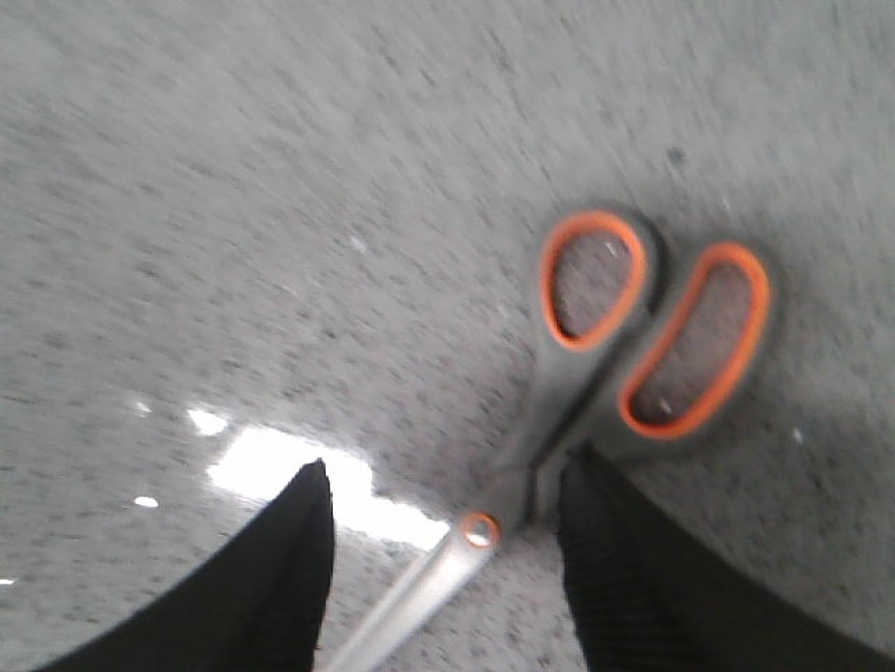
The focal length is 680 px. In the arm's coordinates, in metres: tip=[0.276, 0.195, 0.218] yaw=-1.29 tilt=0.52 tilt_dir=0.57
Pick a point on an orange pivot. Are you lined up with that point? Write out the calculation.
Orange pivot: pixel (478, 529)
Spot straight below the gripper: (505, 463)
Error right in the picture ≈ -0.008 m
Error up in the picture ≈ -0.018 m
Picture right, in the arm's axes = (cos(yaw), sin(yaw)) = (cos(-1.29), sin(-1.29)) = (0.277, -0.961)
Picture up, in the arm's axes = (-sin(yaw), cos(yaw)) = (0.961, 0.277)
Move = error right · picture right + error up · picture up = -0.008 · (0.277, -0.961) + (-0.018) · (0.961, 0.277) = (-0.020, 0.003) m
Goal = tip + move = (0.276, 0.195) + (-0.020, 0.003) = (0.256, 0.198) m
Length of the move = √((-0.020)² + 0.003²) = 0.02022 m
Lined up (within 0.02 m)? 0.02022 ≥ 0.02, so no
